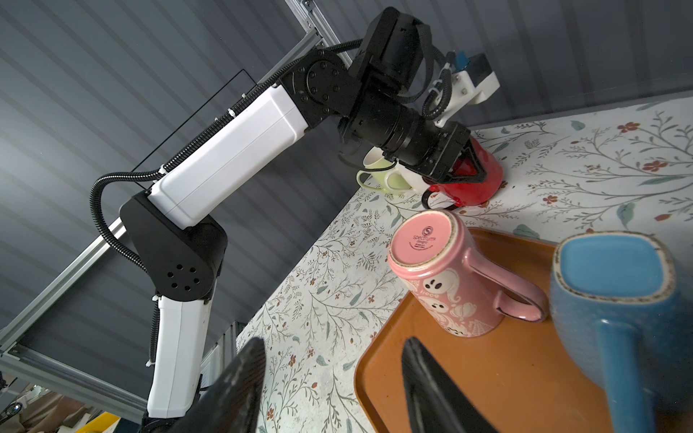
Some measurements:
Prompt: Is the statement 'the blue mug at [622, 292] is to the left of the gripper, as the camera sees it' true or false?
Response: False

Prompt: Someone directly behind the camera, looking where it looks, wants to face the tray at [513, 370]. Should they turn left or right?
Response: Right

